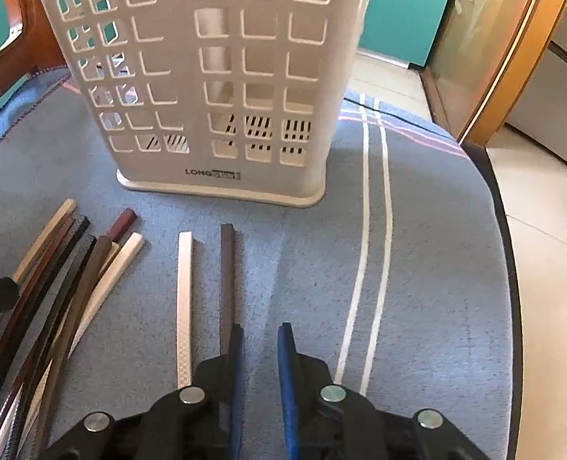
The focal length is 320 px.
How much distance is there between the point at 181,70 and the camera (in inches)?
4.60

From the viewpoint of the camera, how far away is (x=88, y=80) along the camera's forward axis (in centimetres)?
11.9

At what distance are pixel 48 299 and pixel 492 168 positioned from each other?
122.7cm

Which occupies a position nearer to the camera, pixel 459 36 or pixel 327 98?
pixel 327 98

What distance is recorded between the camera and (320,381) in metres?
0.086

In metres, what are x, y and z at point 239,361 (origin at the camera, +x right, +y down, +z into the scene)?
(-0.014, 0.042, 0.096)

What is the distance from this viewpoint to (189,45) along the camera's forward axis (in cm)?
10.7

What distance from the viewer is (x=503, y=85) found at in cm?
76.4

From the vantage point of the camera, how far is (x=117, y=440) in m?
0.057

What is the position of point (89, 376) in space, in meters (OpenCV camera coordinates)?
(-0.094, 0.070, 0.121)

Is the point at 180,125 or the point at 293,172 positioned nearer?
the point at 180,125

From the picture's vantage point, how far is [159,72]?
4.66 inches

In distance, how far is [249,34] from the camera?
10.3 cm

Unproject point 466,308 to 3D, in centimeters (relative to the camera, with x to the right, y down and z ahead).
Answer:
(10.0, 4.0, 14.7)

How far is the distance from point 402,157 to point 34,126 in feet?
0.948

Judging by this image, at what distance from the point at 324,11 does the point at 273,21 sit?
0.019m

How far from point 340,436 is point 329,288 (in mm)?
95

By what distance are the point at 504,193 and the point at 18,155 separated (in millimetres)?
1192

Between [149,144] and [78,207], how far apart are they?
0.223 ft

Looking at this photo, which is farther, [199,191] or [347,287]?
[199,191]

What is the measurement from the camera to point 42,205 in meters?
0.171
